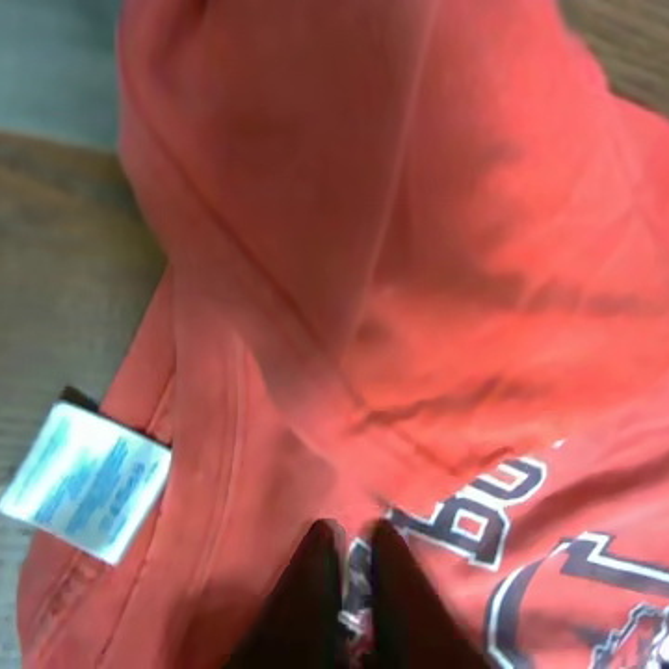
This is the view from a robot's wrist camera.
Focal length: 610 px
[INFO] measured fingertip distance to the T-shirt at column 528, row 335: 4.2 inches.
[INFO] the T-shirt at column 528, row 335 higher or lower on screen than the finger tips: Higher.
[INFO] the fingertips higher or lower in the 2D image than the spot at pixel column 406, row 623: Higher.
